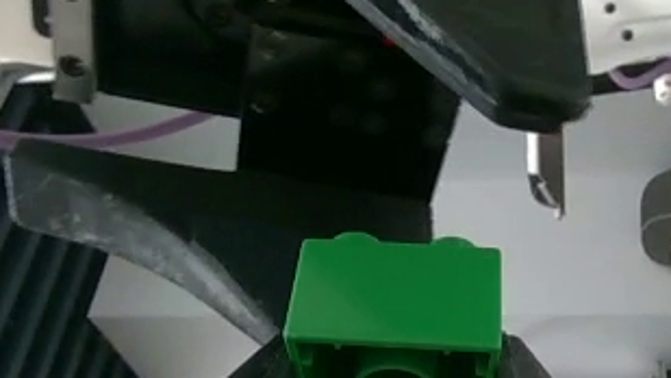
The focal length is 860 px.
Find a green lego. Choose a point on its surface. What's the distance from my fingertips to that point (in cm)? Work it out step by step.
Where the fingertips would meet: pixel (397, 351), depth ≈ 14.9 cm
Green lego: pixel (396, 339), depth ≈ 12.0 cm
Ahead = object depth − fingertip depth = 12.0 − 14.9 = -2.9 cm
Right of the fingertips ≈ 0.1 cm
Down from the fingertips ≈ -0.5 cm
Distance = √(ahead² + right² + down²) = √((-2.9)² + 0.1² + (-0.5)²) = 2.9 cm
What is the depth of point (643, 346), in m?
2.993
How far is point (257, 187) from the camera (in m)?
0.191
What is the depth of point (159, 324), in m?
3.038
